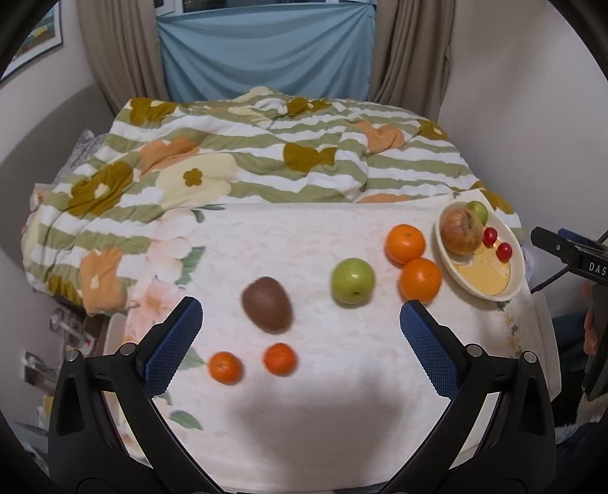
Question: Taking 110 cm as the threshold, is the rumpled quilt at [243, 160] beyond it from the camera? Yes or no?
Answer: No

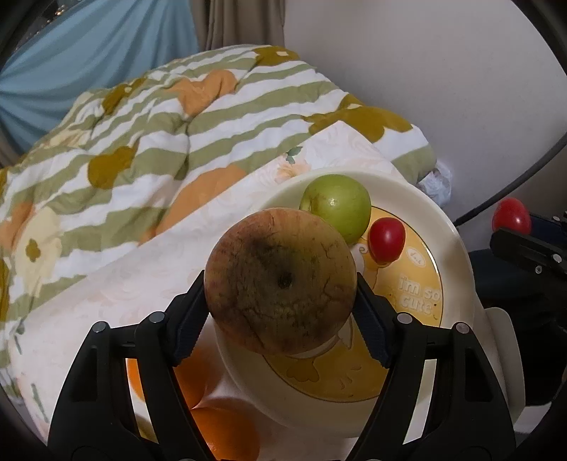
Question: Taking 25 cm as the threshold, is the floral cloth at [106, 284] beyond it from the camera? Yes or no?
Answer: No

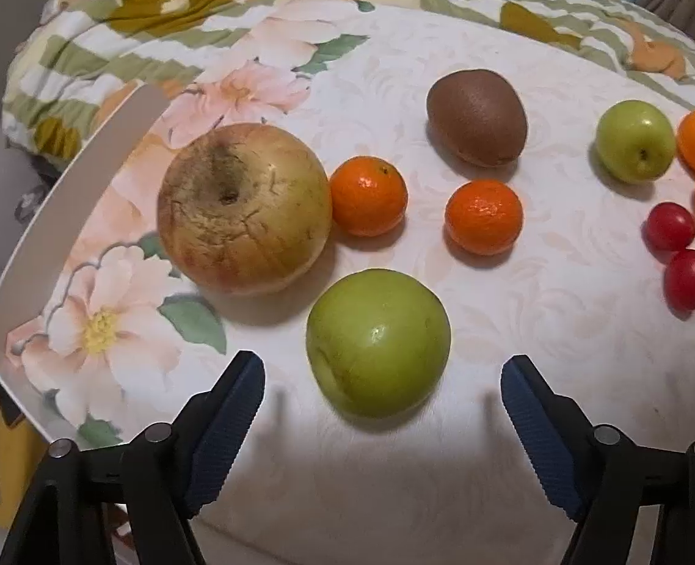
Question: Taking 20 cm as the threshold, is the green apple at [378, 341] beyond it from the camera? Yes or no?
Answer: No

